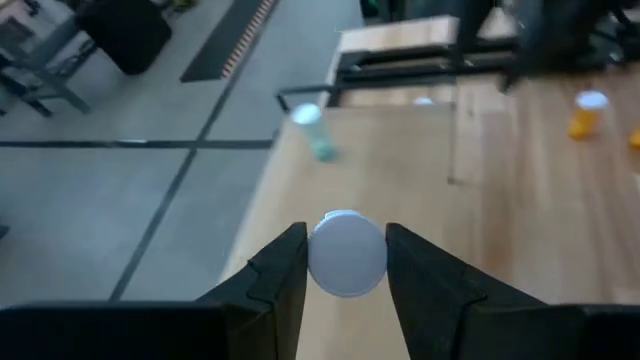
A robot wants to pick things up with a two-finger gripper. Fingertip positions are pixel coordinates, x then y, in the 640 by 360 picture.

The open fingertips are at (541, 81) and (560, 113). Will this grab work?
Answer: No

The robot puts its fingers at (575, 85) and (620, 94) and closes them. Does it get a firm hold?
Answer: No

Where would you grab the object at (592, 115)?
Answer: [[562, 101], [607, 134]]

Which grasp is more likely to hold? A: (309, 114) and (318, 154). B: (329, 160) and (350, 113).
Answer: A

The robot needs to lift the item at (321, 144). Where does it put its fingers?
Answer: [[304, 156], [327, 110]]

